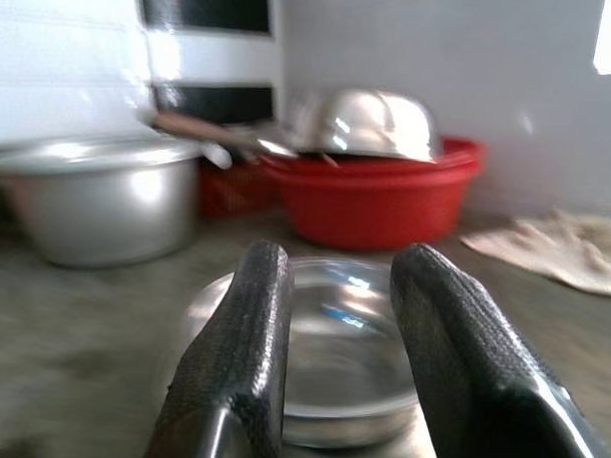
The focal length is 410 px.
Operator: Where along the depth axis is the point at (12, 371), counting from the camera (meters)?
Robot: 0.273 m.
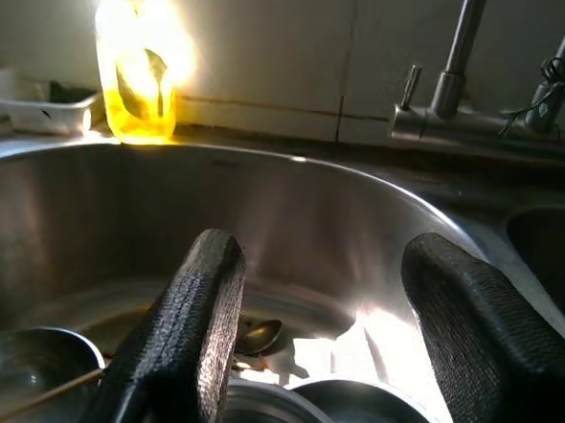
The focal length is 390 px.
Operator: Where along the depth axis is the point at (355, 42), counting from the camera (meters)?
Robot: 0.419 m.
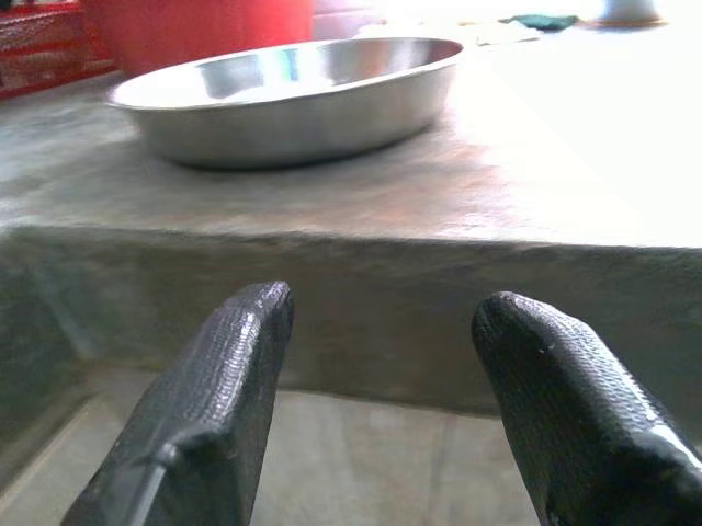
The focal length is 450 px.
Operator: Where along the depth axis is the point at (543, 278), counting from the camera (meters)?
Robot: 0.125 m.
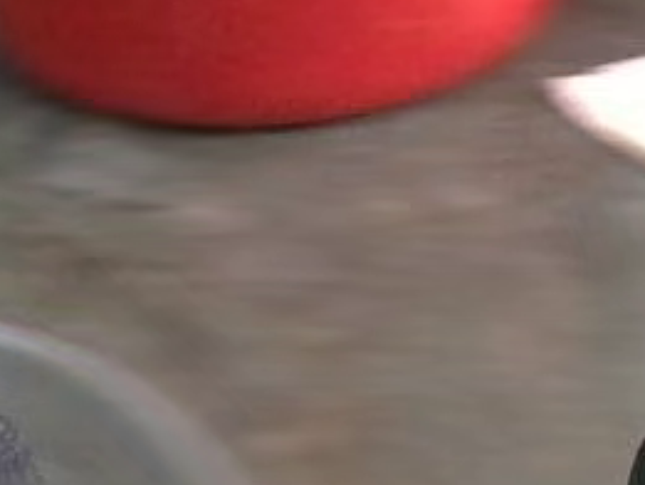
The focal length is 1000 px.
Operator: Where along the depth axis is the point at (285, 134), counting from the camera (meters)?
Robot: 0.340 m.
